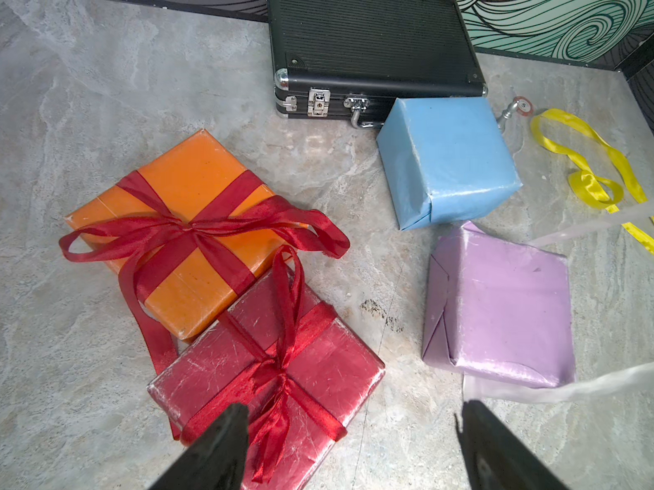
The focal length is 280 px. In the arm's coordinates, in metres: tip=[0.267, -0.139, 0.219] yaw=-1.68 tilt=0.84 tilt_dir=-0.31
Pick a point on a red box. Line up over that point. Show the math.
Red box: pixel (332, 365)
Going straight down, the gripper lands at: (316, 382)
Gap right in the image: about 0.013 m
Gap up in the image: about 0.012 m
Image right, in the arm's axes = (cos(yaw), sin(yaw)) = (cos(-1.68), sin(-1.68)) = (-0.109, -0.994)
Image up, in the arm's axes = (-sin(yaw), cos(yaw)) = (0.994, -0.109)
Move = gap right * image right + gap up * image up = 0.013 * (-0.109, -0.994) + 0.012 * (0.994, -0.109) = (0.011, -0.014) m
Target = tip + move = (0.267, -0.139) + (0.011, -0.014) = (0.278, -0.153) m
Length of the move = sqrt(0.011^2 + (-0.014)^2) = 0.018 m
Already lined up (within 0.02 m)? 0.018 < 0.02, so yes
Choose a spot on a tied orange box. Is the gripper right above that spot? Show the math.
Tied orange box: pixel (191, 171)
Going straight down, the gripper lands at: (316, 382)
Gap right in the image: about -0.120 m
Gap up in the image: about 0.166 m
Image right, in the arm's axes = (cos(yaw), sin(yaw)) = (cos(-1.68), sin(-1.68)) = (-0.109, -0.994)
Image up, in the arm's axes = (-sin(yaw), cos(yaw)) = (0.994, -0.109)
Move = gap right * image right + gap up * image up = -0.120 * (-0.109, -0.994) + 0.166 * (0.994, -0.109) = (0.178, 0.101) m
Target = tip + move = (0.267, -0.139) + (0.178, 0.101) = (0.445, -0.038) m
Length of the move = sqrt(0.178^2 + 0.101^2) = 0.205 m
Lined up (within 0.02 m)? 0.205 >= 0.02, so no
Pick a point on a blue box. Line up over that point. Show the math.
Blue box: pixel (447, 162)
Going straight down, the gripper lands at: (316, 382)
Gap right in the image: about 0.139 m
Gap up in the image: about 0.214 m
Image right, in the arm's axes = (cos(yaw), sin(yaw)) = (cos(-1.68), sin(-1.68)) = (-0.109, -0.994)
Image up, in the arm's axes = (-sin(yaw), cos(yaw)) = (0.994, -0.109)
Move = gap right * image right + gap up * image up = 0.139 * (-0.109, -0.994) + 0.214 * (0.994, -0.109) = (0.198, -0.161) m
Target = tip + move = (0.267, -0.139) + (0.198, -0.161) = (0.465, -0.300) m
Length of the move = sqrt(0.198^2 + (-0.161)^2) = 0.255 m
Already lined up (within 0.02 m)? 0.255 >= 0.02, so no
